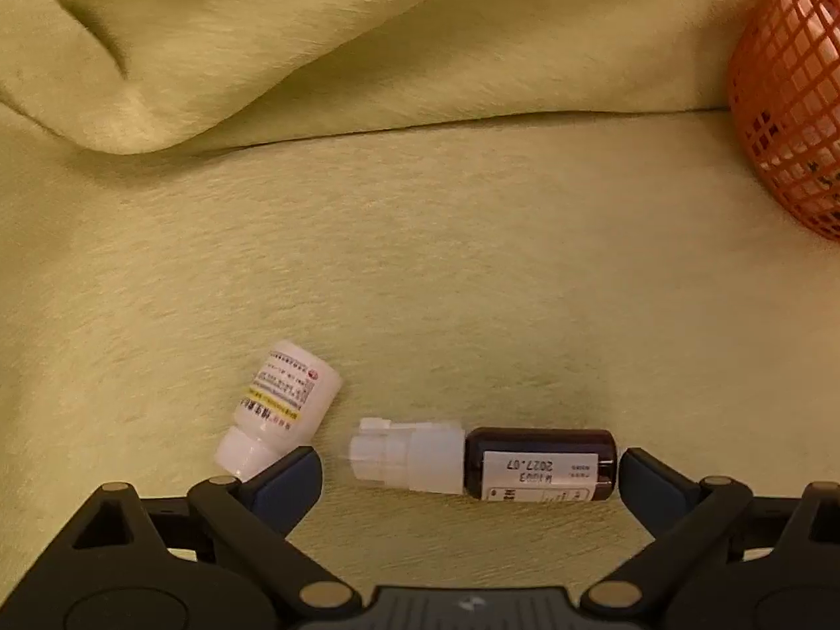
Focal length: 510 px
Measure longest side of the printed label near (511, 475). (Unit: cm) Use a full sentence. The longest visible dimension of the printed label near (511, 475) is 3.3 centimeters.
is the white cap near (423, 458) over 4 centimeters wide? no
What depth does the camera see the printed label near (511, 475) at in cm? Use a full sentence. The scene depth at the printed label near (511, 475) is 14.3 centimeters.
